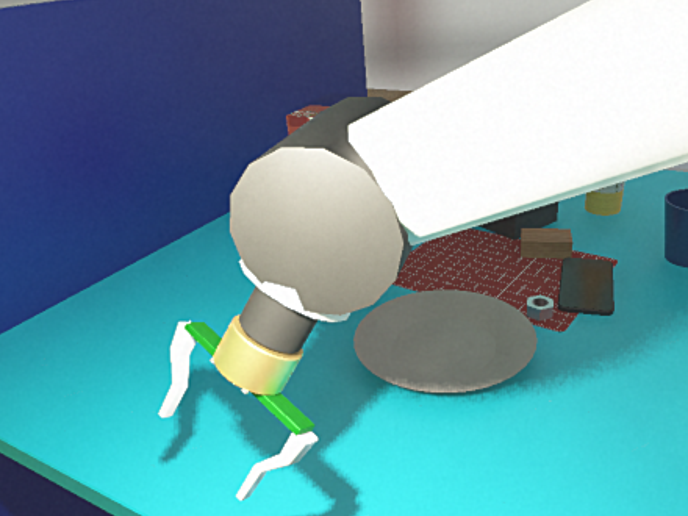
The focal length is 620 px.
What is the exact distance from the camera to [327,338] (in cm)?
78.2

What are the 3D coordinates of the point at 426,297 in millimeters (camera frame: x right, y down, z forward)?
(109, 53, 817)

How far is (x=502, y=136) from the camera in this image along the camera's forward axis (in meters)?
0.288

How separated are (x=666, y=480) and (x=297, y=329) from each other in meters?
0.367

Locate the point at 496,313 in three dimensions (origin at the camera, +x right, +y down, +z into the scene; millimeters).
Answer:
(192, 70, 772)

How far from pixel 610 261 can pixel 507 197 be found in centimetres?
64.0

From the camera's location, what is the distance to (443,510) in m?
0.525

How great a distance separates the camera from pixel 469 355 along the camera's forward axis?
0.714 metres

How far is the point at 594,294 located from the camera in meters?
0.799

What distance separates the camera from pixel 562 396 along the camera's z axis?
0.641m

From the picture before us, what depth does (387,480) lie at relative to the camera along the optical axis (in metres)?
0.562

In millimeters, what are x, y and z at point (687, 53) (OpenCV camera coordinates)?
(129, -76, 231)

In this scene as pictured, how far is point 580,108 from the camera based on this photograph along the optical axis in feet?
0.858

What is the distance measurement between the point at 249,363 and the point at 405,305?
41.4 centimetres

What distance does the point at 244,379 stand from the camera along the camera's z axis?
0.422 metres
